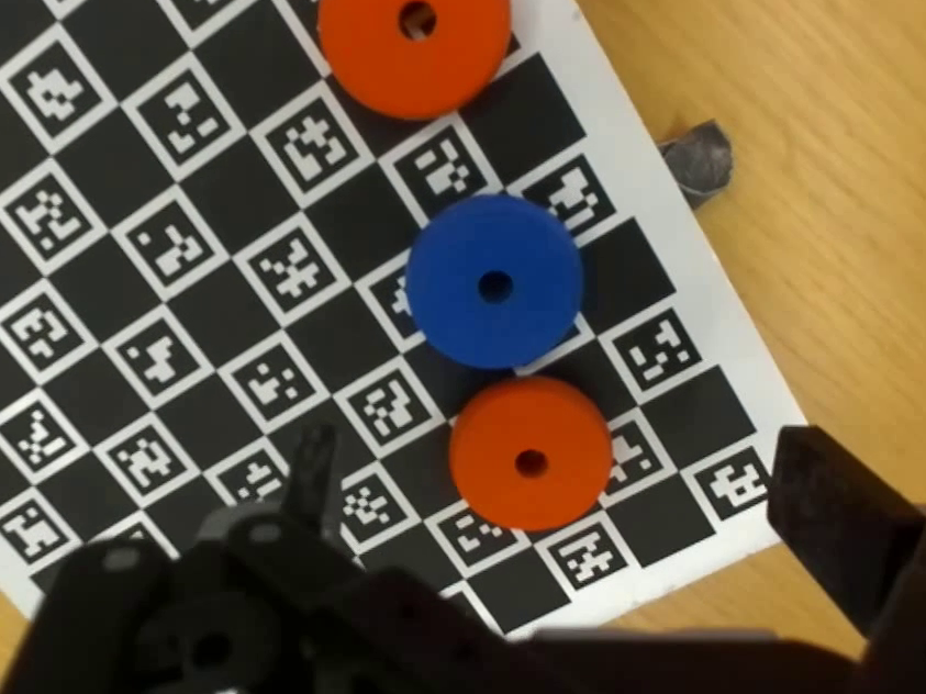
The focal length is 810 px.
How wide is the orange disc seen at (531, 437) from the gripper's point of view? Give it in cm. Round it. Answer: Approximately 4 cm.
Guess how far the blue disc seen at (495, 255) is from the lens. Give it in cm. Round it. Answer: Roughly 17 cm.
